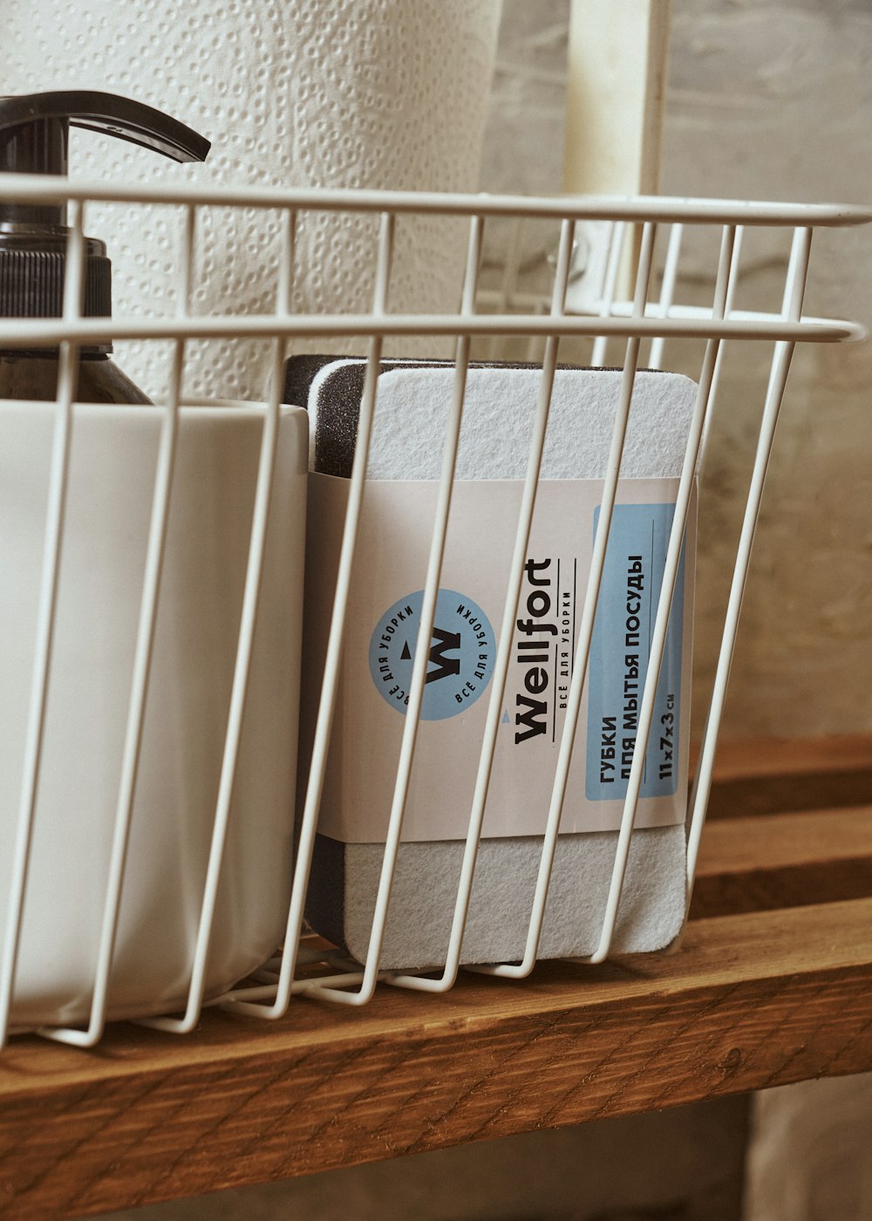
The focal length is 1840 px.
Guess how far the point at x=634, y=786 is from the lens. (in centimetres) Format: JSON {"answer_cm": 34.5}
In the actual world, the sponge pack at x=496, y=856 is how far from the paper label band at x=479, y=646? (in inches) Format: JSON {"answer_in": 1.6}
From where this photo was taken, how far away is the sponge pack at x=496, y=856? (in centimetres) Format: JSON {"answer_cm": 34.6}
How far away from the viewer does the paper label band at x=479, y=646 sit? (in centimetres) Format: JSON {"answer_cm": 34.0}
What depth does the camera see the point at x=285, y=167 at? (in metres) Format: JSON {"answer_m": 0.383}
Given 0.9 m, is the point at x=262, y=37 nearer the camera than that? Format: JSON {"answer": true}
